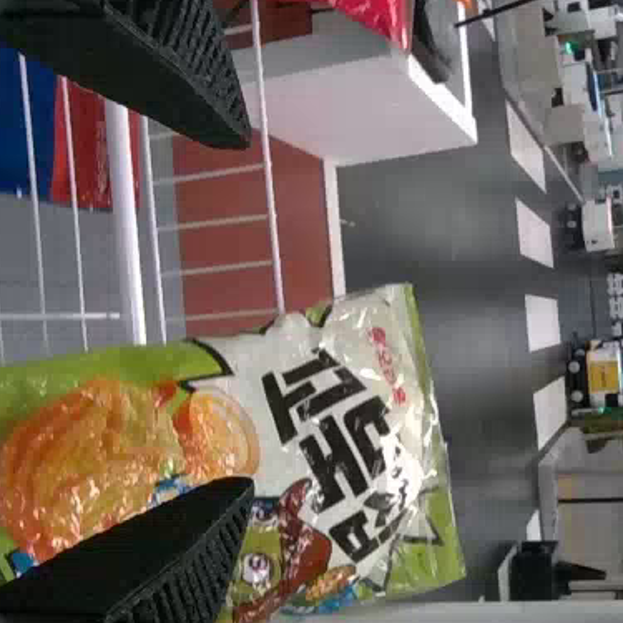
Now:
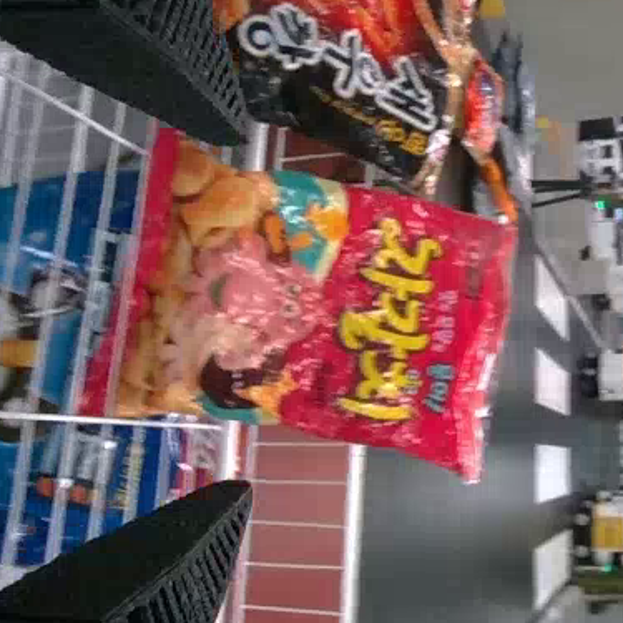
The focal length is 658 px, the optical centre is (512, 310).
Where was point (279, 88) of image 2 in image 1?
out of view
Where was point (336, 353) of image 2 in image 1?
out of view
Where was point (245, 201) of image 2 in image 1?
out of view
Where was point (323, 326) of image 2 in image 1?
out of view
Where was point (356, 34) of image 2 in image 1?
out of view
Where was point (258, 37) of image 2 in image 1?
out of view
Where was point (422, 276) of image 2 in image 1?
out of view
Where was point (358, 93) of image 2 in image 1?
out of view
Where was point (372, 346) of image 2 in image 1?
out of view
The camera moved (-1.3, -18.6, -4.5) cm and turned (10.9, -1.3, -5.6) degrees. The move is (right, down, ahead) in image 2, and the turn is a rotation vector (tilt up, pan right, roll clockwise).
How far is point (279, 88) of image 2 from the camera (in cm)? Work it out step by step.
In image 1: out of view, so can't triangulate
Depth by eye ≈ 40.6 cm
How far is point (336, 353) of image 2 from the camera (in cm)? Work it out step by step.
In image 1: out of view, so can't triangulate
Depth by eye ≈ 38.8 cm
